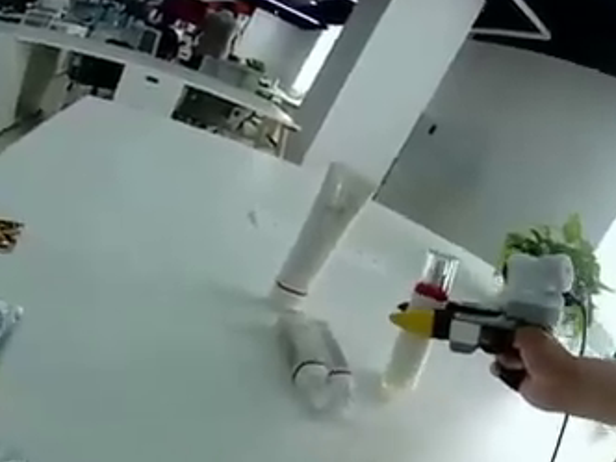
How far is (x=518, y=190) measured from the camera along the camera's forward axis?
266.7 centimetres

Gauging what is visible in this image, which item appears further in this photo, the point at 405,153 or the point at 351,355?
the point at 405,153

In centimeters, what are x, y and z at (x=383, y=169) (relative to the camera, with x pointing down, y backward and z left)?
(-49.3, -305.6, -59.6)

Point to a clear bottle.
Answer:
(316, 366)

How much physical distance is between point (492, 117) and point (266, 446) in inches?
134.27

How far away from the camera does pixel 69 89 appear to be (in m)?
2.664

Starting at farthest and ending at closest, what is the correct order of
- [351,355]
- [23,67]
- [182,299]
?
[23,67], [351,355], [182,299]

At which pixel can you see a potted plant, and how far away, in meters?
(574,234), 1.022 meters

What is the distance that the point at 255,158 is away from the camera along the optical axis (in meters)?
1.092

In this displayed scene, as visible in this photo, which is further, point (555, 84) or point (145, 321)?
point (555, 84)

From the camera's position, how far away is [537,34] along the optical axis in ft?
8.719

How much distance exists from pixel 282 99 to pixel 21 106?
346.8 centimetres

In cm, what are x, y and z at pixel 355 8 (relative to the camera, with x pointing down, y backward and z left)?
(-183.8, -283.3, -42.8)

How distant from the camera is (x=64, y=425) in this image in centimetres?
19.8

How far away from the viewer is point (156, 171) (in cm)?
66.6

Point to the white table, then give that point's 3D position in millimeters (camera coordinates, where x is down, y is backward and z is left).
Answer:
[132, 295], at (60, -350, 170)

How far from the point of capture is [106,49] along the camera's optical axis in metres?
2.269

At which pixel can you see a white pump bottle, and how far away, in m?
(416,336), 0.400 m

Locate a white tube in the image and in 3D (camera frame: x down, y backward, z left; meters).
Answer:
[323,227], at (-0.004, -0.424, -0.017)

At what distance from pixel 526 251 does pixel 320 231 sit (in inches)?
35.63

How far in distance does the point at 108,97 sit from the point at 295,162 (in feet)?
5.245

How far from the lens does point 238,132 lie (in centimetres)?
371.5
